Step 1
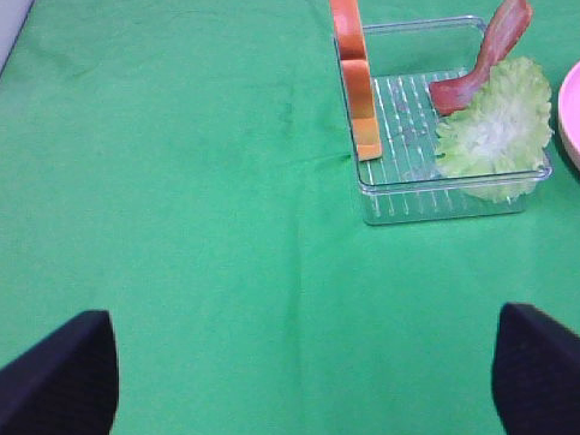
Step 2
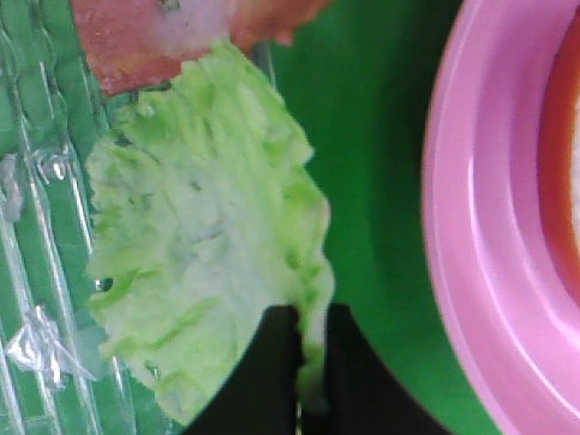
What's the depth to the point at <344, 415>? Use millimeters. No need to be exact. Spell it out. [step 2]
Eighty millimetres
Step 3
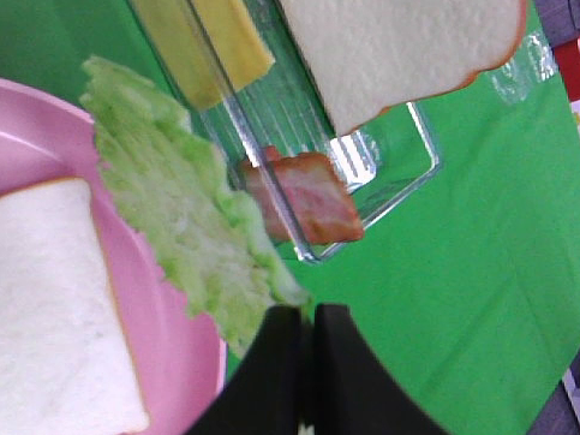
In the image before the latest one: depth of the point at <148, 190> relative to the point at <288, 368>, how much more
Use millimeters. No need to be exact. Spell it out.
Fifty-eight millimetres
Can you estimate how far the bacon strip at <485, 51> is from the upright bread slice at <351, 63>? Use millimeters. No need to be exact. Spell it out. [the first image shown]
One hundred forty-seven millimetres
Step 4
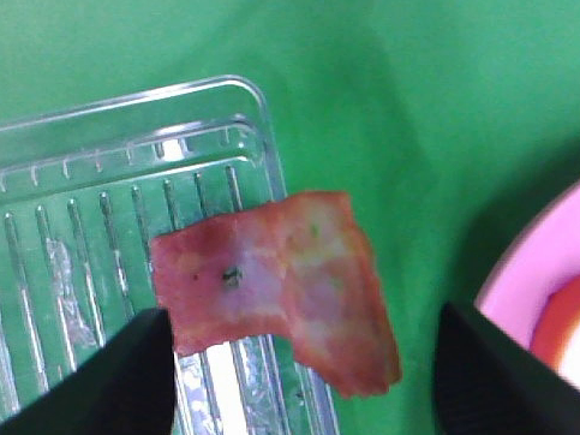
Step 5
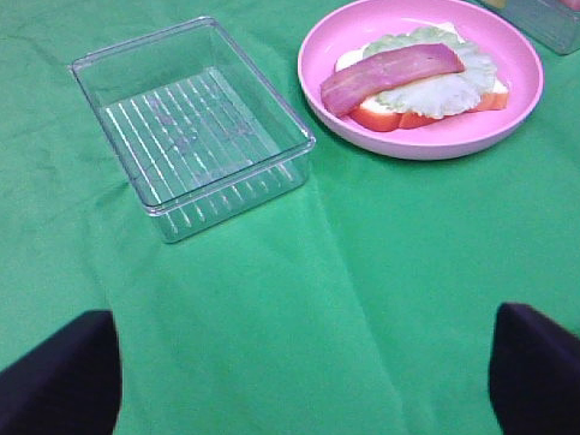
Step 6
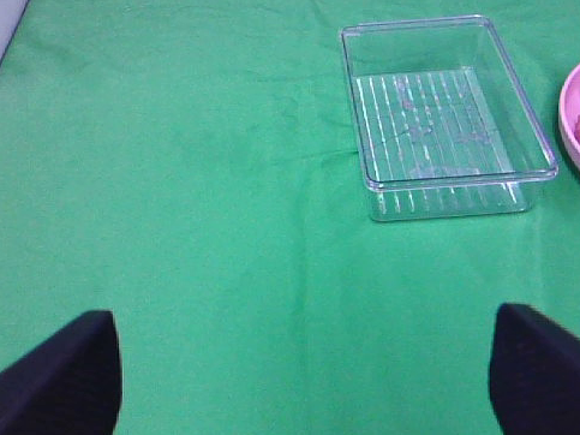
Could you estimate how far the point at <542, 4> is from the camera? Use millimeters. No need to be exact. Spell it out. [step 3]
Two thousand two hundred thirty-seven millimetres
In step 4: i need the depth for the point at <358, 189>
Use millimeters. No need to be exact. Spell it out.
Two hundred nine millimetres
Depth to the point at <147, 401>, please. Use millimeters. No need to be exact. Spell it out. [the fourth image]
One hundred two millimetres
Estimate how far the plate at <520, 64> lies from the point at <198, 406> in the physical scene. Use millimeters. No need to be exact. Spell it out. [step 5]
Three hundred ninety-five millimetres
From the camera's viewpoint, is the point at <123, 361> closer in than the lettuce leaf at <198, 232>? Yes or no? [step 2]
No
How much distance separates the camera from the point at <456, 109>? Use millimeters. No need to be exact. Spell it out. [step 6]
Five hundred fifteen millimetres
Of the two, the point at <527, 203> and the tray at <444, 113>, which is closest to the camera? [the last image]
The point at <527, 203>
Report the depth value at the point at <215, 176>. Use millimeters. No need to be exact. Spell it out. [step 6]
Four hundred eighty millimetres
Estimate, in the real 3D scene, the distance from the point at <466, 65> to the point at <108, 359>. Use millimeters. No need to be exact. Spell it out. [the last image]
Five hundred seven millimetres
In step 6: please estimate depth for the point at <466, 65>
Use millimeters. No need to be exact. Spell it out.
Five hundred forty-nine millimetres
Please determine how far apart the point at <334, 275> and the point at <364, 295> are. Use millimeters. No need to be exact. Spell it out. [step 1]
Twenty-six millimetres
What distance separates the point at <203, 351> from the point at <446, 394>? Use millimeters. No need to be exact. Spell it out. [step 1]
One hundred fifty-four millimetres
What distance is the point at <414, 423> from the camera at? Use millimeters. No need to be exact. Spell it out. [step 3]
Seventy-seven millimetres
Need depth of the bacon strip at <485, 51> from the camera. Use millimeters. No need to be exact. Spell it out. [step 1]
Four hundred ninety millimetres
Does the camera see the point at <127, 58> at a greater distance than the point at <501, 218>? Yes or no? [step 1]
Yes
